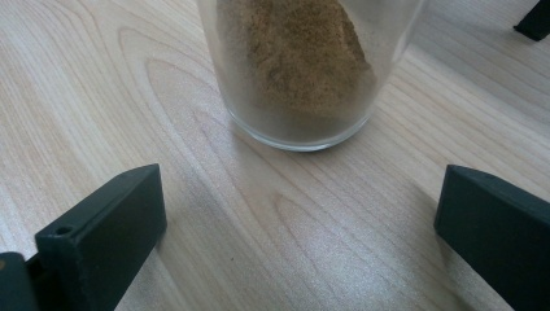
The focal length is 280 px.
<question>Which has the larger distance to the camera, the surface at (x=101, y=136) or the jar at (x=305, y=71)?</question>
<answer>the surface at (x=101, y=136)</answer>
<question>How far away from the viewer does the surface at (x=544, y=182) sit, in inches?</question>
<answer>approximately 4.4 inches</answer>
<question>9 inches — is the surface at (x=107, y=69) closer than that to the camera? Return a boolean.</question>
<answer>true</answer>
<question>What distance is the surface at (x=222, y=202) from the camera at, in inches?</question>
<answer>approximately 4.3 inches</answer>
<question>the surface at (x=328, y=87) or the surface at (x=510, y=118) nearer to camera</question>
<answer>the surface at (x=328, y=87)</answer>
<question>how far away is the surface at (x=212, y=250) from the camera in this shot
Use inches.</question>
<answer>approximately 4.0 inches</answer>
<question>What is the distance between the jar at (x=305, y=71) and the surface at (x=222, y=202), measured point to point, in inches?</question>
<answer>approximately 2.3 inches</answer>
